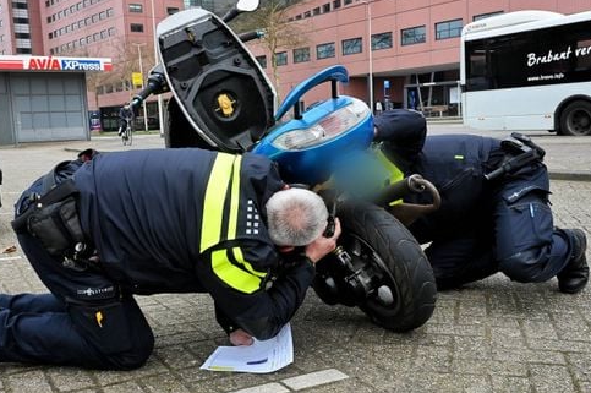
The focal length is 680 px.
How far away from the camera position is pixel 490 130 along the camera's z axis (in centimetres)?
1981

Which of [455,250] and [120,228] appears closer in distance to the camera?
[120,228]

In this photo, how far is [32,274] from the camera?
4.73 m

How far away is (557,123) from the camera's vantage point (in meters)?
17.7

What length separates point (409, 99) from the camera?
181 feet

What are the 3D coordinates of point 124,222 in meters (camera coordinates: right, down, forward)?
(-0.65, 0.10, 2.58)

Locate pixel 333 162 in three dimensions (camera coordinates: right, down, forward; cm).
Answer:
(17, -15, 301)

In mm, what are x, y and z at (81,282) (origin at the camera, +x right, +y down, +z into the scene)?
(-860, 344, 2698)

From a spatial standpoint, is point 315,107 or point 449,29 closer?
point 315,107

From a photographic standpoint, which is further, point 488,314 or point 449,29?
point 449,29

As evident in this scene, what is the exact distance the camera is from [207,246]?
2.44 m

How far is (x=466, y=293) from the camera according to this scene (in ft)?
13.0

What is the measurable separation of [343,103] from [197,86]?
101cm

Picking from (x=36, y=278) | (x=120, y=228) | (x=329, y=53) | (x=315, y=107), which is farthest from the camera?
(x=329, y=53)

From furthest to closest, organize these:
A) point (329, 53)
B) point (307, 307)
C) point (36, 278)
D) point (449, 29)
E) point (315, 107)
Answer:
point (329, 53) → point (449, 29) → point (36, 278) → point (307, 307) → point (315, 107)

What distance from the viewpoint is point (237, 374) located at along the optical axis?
2797mm

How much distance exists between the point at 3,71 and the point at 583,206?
2976 cm

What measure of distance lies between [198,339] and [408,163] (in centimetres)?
142

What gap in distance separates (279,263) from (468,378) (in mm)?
872

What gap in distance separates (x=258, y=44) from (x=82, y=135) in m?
31.4

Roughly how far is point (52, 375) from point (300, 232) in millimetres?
1261

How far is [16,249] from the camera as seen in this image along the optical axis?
221 inches

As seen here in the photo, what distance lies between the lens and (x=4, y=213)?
7.64 meters
